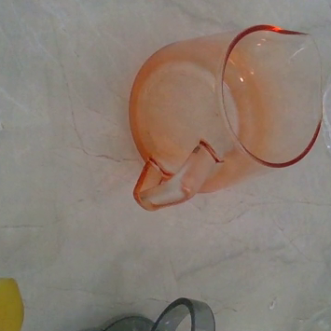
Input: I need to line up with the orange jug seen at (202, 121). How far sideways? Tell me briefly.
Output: 7 mm right.
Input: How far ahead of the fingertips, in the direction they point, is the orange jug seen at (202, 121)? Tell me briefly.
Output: Still 107 mm.
